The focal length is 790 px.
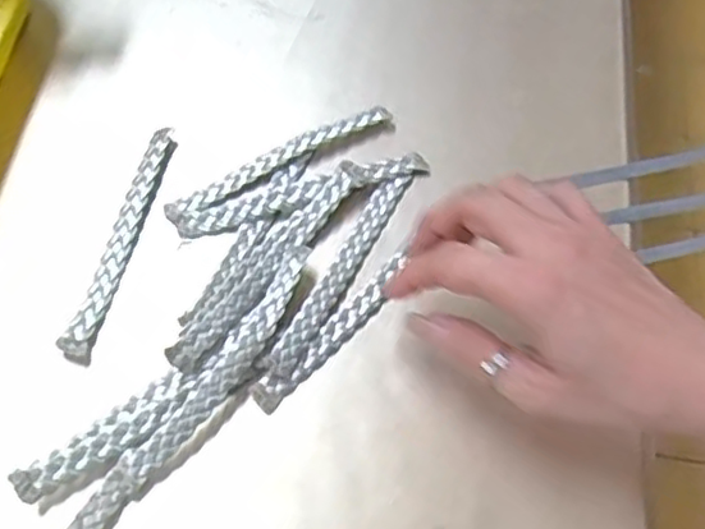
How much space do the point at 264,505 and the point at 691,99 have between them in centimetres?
134.8

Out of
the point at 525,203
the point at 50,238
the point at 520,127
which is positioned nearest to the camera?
the point at 525,203

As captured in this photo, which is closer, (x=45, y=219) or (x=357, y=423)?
(x=357, y=423)

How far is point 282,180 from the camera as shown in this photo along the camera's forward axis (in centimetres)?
41.6

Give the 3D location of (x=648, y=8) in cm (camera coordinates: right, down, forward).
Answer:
(56.6, -49.1, 151.0)

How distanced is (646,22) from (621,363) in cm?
135.8

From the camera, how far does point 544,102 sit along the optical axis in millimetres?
458

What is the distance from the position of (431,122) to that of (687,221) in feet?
3.142

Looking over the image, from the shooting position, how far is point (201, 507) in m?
0.333

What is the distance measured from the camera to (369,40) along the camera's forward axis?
474mm

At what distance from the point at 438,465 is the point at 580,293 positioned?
10.1 cm

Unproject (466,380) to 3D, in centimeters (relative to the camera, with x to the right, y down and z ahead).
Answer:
(5.2, 5.3, 36.2)

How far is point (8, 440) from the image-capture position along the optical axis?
1.123 ft

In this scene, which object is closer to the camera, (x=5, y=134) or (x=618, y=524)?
(x=618, y=524)

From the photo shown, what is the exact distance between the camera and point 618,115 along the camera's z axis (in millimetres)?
455

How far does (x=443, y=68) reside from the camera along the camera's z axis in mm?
470

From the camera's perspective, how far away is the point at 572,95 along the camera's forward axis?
46.2 centimetres

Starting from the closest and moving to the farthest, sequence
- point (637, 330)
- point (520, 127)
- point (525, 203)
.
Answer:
point (637, 330), point (525, 203), point (520, 127)

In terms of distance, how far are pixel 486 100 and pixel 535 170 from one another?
0.180 ft

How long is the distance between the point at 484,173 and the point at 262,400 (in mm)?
174

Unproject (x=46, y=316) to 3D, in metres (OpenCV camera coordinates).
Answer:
(-0.146, 0.025, 0.374)

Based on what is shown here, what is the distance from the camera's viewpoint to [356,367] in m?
0.368

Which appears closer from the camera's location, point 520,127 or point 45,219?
point 45,219
